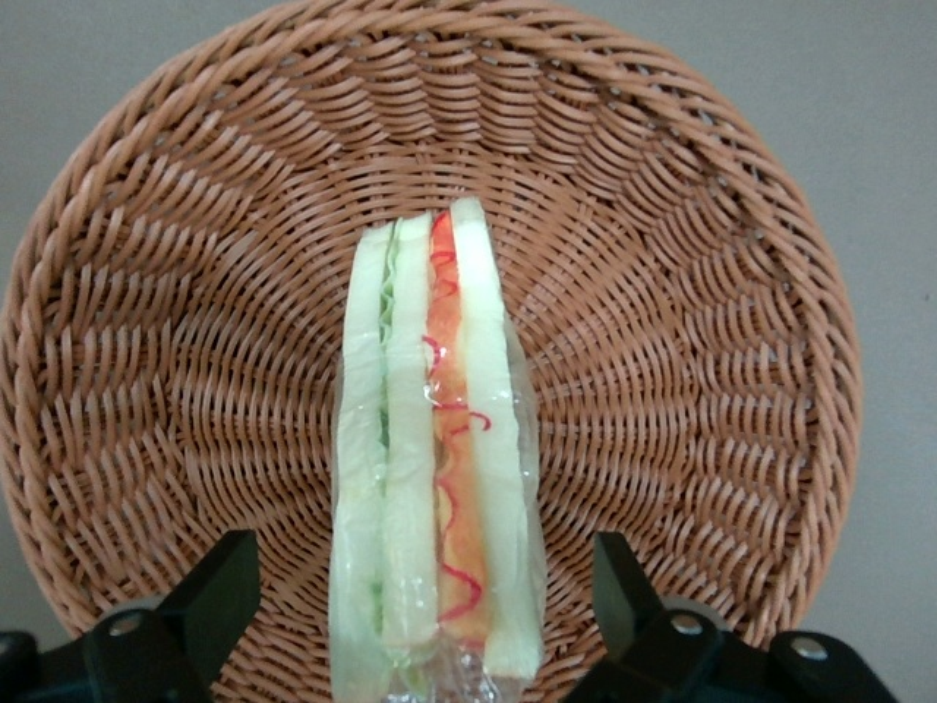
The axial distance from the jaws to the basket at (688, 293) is 7 cm.
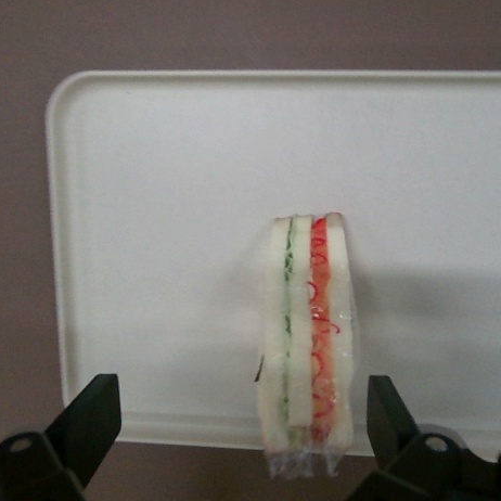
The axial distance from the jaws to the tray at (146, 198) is 14 cm.
